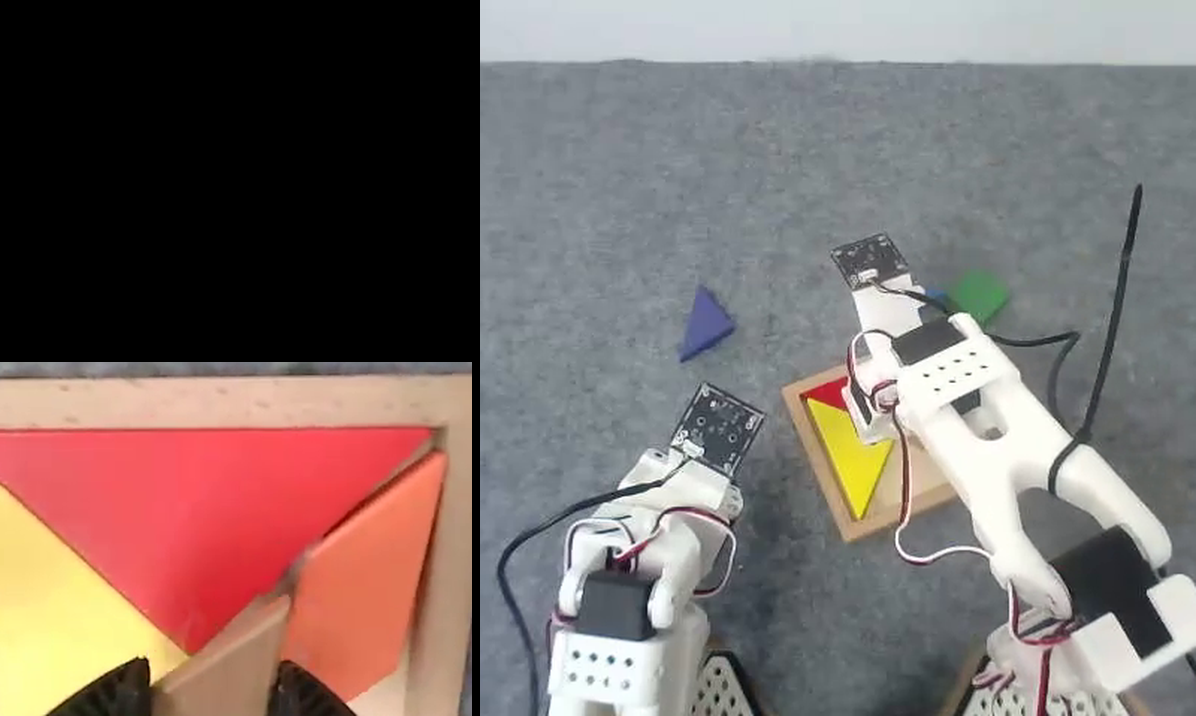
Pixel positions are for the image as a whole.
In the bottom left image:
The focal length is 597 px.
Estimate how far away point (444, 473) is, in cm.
12.8
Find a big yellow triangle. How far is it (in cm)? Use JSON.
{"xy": [43, 628], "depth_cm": 15.0}
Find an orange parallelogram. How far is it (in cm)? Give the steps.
Position in the image: (364, 588)
Endpoints: (303, 557), (418, 582)
Apparent size = √((418 - 303)² + (582 - 557)²) = 118 px
Physical size ≈ 2.6 cm
Distance = focal length × physical size / apparent size = 597 × 2.6 / 118 = 13.2 cm
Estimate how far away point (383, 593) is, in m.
0.134
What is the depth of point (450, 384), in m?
0.122
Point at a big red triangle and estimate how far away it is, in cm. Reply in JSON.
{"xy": [187, 507], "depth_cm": 13.3}
